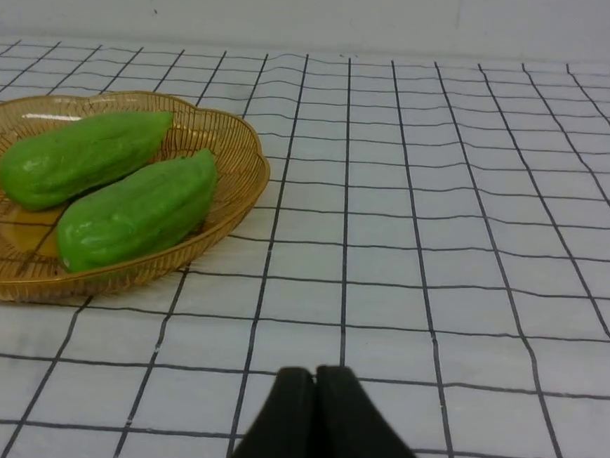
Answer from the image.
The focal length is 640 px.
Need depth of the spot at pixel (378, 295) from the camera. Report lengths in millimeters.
372
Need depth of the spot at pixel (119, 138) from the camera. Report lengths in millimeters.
453
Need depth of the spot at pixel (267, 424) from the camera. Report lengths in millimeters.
92
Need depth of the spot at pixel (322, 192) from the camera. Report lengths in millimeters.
473
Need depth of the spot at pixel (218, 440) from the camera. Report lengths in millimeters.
282
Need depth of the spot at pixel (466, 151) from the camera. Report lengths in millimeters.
539
